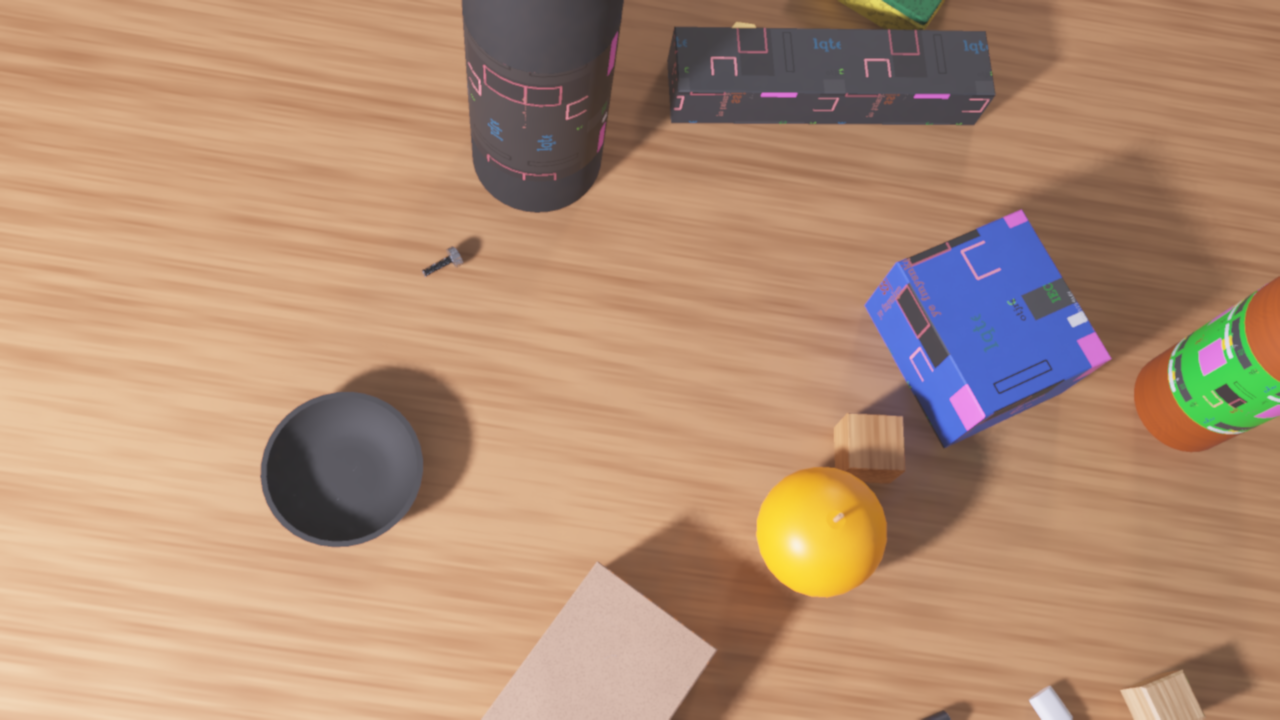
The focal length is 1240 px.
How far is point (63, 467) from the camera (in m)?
0.642
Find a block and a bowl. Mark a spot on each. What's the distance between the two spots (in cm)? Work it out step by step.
Block: at (870, 447), depth ≈ 65.6 cm
Bowl: at (341, 469), depth ≈ 65.2 cm
Gap in the image plane ≈ 28.0 cm
Depth gap = 65.6 - 65.2 = 0.4 cm
Total distance = √(gap in the image plane² + depth gap²) = √(28.0² + 0.4²) = 28.0 cm
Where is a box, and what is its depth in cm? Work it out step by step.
Location: (984, 328)
Edge pixels: (939, 244), (1029, 408)
Size in the image = √((1029 - 939)² + (408 - 244)²) = 187 px
Physical size ≈ 9.9 cm
Depth = focal length · physical size / size in the image = 1240 · 9.9 / 187 = 65.6 cm
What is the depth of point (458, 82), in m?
0.736
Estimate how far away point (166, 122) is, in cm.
71.0
